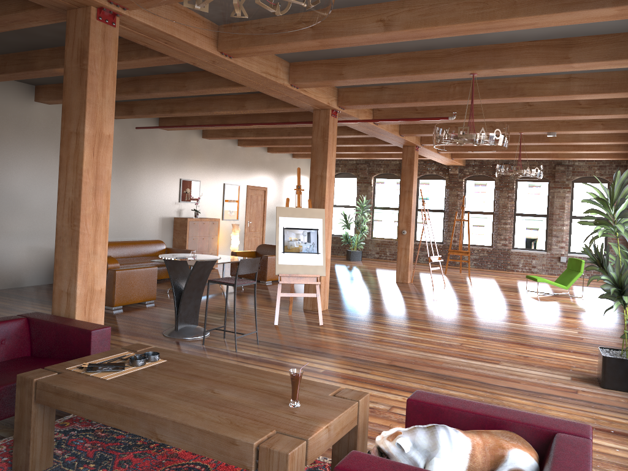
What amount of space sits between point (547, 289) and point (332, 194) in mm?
6670

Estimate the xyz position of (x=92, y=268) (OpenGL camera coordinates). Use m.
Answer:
(-1.82, -0.48, -4.45)

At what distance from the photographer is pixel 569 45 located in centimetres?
540

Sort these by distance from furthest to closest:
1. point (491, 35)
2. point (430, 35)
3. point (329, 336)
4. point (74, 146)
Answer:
point (329, 336) > point (491, 35) > point (430, 35) > point (74, 146)

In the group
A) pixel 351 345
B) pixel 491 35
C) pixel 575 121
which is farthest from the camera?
pixel 575 121

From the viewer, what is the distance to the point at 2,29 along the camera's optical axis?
5.23m

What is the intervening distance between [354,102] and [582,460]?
644 centimetres

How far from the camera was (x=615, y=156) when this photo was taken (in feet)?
42.4

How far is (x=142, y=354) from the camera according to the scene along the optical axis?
11.3 ft

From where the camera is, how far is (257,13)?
2.42m

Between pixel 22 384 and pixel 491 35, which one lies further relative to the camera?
pixel 491 35

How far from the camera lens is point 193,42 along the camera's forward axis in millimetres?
5250

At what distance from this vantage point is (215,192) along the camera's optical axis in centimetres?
1363

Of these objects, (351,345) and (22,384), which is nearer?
(22,384)

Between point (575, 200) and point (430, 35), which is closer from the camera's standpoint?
point (430, 35)

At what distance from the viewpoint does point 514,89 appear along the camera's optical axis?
7025mm

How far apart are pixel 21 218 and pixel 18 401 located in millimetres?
6914

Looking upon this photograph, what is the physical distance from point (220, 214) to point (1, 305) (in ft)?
22.0

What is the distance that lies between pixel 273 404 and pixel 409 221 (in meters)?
9.73

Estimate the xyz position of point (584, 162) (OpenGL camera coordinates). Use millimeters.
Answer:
(7408, 1304, -14897)

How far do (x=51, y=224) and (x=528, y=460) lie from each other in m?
9.16

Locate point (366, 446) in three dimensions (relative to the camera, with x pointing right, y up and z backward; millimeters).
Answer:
(289, -1304, -2997)

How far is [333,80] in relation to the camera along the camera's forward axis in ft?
21.6
